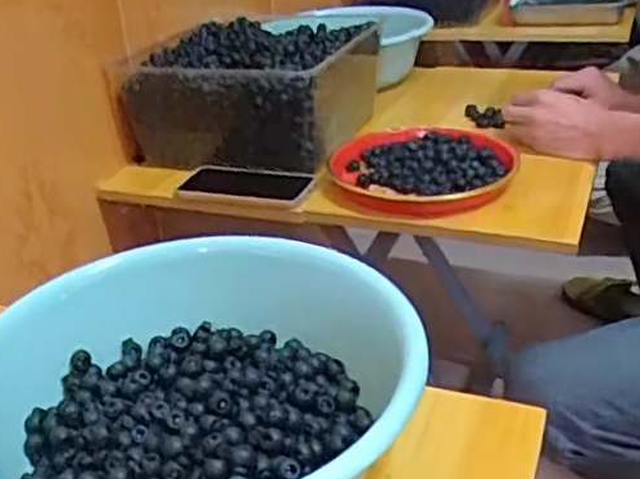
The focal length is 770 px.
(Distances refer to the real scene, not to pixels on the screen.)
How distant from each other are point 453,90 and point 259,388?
0.783 metres

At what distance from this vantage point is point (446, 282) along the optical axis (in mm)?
1447

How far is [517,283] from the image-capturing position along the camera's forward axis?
5.214ft

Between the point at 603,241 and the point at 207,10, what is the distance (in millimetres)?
905

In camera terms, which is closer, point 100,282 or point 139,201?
point 100,282

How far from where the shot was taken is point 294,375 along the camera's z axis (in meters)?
0.551

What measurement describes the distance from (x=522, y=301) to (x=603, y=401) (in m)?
0.709

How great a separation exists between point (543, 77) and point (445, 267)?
401mm

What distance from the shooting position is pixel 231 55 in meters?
1.011

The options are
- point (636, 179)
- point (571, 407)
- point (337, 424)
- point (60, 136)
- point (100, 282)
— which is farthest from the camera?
point (636, 179)

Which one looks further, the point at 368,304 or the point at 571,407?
the point at 571,407

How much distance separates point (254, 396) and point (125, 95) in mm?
556

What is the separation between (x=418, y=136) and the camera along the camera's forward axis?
0.973 meters

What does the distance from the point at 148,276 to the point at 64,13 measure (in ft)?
1.447

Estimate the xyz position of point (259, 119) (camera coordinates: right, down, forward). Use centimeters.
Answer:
(-7.4, -14.6, 92.8)

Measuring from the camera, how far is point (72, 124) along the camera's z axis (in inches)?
36.23

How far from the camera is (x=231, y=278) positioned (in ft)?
2.006

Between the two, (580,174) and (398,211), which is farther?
(580,174)

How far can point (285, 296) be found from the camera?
604 mm

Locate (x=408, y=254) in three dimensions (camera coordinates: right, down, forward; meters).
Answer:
(0.163, 0.027, 1.442)

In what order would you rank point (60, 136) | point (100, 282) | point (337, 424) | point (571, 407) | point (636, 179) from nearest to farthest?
1. point (337, 424)
2. point (100, 282)
3. point (571, 407)
4. point (60, 136)
5. point (636, 179)

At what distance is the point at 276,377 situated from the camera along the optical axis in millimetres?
544

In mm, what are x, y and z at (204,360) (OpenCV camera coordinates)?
(-87, 91, 579)
